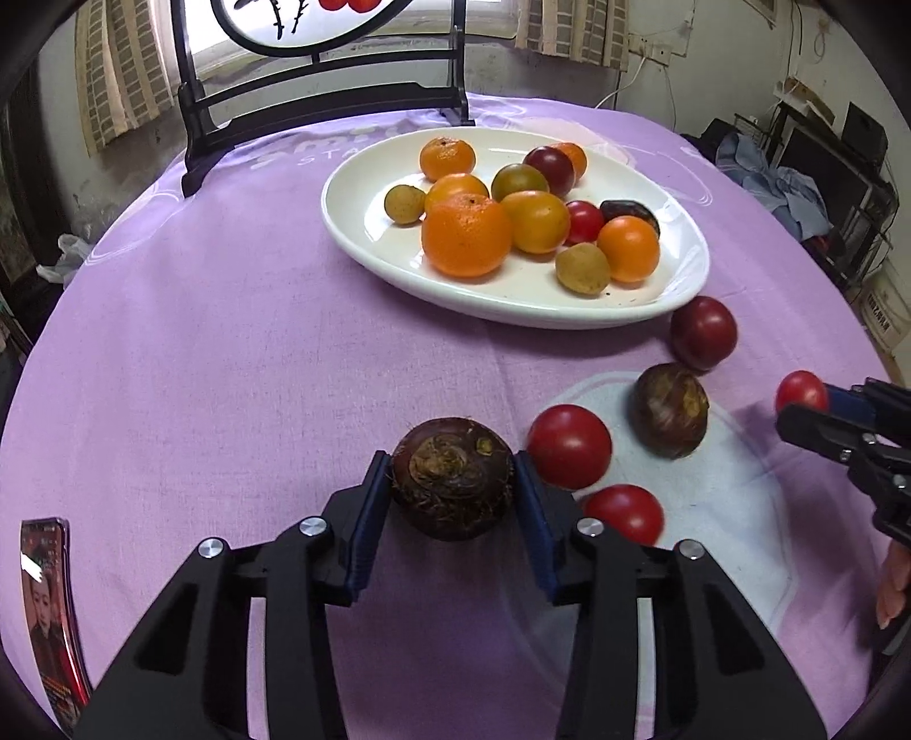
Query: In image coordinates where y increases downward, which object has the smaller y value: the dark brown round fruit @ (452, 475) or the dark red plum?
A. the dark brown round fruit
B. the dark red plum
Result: B
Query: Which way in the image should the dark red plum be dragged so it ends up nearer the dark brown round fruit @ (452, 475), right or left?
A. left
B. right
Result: A
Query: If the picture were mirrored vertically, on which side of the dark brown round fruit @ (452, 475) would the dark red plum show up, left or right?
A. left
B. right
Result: B
